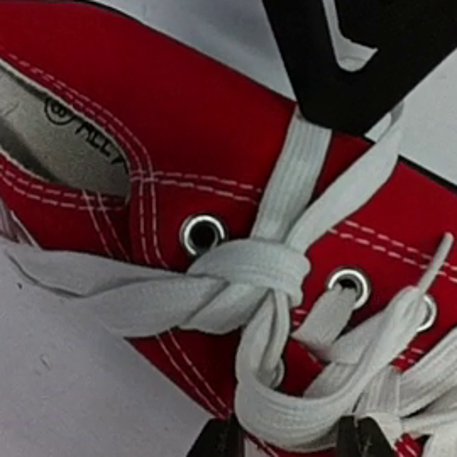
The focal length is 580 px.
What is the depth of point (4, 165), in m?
0.12
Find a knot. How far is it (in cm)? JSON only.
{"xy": [261, 264], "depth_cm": 10.8}
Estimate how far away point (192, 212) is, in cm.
11.4
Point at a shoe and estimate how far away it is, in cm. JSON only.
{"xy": [305, 278], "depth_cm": 11.6}
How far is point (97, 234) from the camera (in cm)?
11.3
